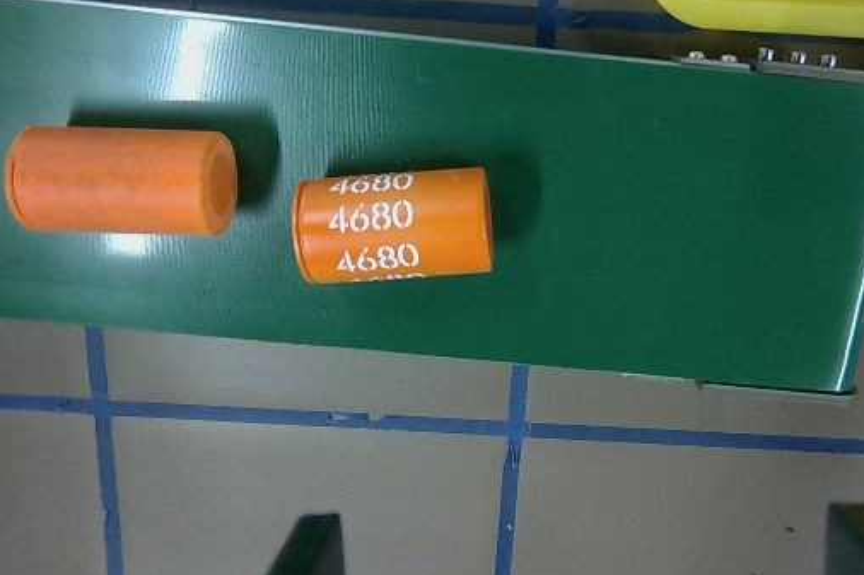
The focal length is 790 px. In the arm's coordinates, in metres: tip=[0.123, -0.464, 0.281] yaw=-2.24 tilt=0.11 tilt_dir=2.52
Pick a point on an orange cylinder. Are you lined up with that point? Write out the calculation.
Orange cylinder: pixel (390, 224)
Where the gripper would land: (544, 263)
Gap right in the image ≈ -0.066 m
Gap up in the image ≈ 0.026 m
Image right, in the arm's axes = (cos(yaw), sin(yaw)) = (cos(-2.24), sin(-2.24)) = (-0.620, -0.784)
Image up, in the arm's axes = (-sin(yaw), cos(yaw)) = (0.784, -0.620)
Move = gap right * image right + gap up * image up = -0.066 * (-0.620, -0.784) + 0.026 * (0.784, -0.620) = (0.061, 0.036) m
Target = tip + move = (0.123, -0.464) + (0.061, 0.036) = (0.184, -0.428) m
Length of the move = sqrt(0.061^2 + 0.036^2) = 0.071 m
Lined up (within 0.02 m)? 0.071 >= 0.02, so no
